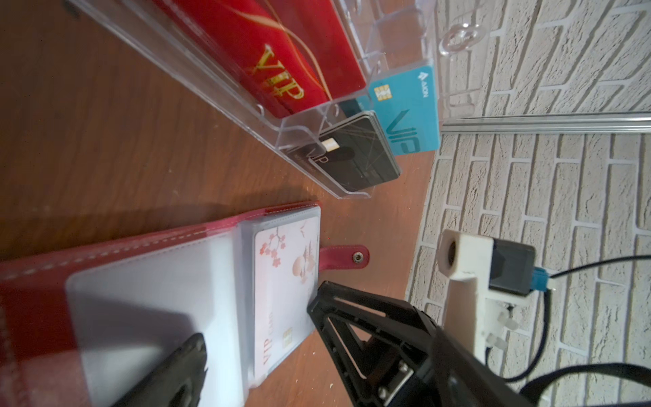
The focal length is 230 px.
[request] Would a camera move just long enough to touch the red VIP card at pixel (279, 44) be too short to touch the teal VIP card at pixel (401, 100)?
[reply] yes
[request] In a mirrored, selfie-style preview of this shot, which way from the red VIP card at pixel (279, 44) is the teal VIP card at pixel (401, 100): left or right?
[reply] left
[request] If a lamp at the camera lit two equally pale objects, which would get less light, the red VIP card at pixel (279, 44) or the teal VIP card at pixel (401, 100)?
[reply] the teal VIP card
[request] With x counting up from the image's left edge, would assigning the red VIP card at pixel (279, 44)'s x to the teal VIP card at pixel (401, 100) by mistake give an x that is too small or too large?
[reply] too small
